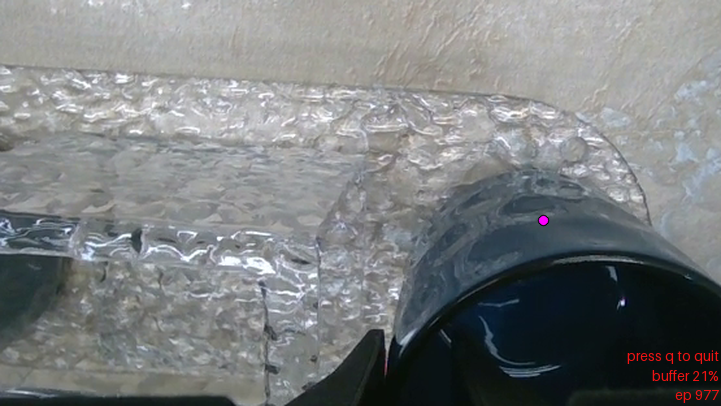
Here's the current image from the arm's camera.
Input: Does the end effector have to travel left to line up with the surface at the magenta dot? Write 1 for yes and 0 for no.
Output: 0
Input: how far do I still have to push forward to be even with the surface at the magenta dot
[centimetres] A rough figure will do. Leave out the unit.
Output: 1
